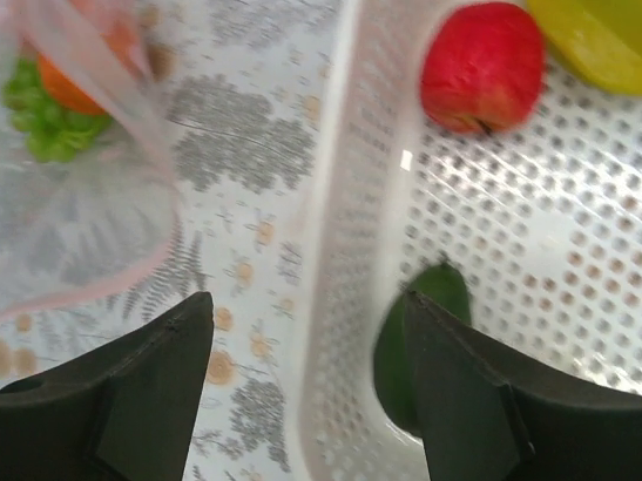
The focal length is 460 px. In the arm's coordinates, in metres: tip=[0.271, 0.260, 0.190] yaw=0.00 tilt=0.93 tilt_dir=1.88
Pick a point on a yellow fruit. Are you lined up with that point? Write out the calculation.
Yellow fruit: at (609, 17)
Where the gripper would land if lowered straight down: (406, 273)
Gap right in the image ≈ 0.106 m
Gap up in the image ≈ 0.128 m
Image right, in the arm's axes = (cos(yaw), sin(yaw)) = (cos(0.00), sin(0.00)) = (1.000, 0.000)
Image up, in the arm's axes = (-sin(yaw), cos(yaw)) = (0.000, 1.000)
Move = gap right × image right + gap up × image up = 0.106 × (1.000, 0.000) + 0.128 × (0.000, 1.000) = (0.106, 0.128) m
Target = tip + move = (0.271, 0.260) + (0.106, 0.128) = (0.377, 0.388) m
Distance to move = √(0.106² + 0.128²) = 0.166 m
Lined up (within 0.02 m)? 0.166 ≥ 0.02, so no
